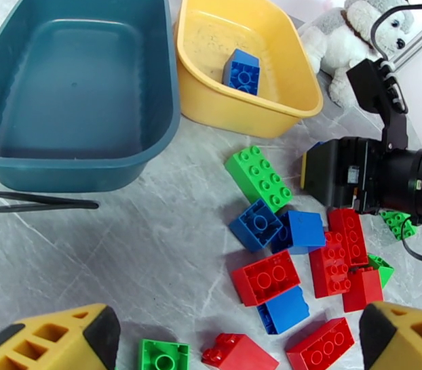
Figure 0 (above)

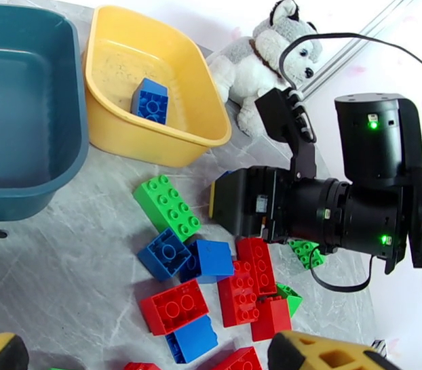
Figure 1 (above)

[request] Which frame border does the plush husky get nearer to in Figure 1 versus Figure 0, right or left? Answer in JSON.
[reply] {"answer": "left"}
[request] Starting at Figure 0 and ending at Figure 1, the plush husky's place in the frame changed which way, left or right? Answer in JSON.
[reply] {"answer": "left"}
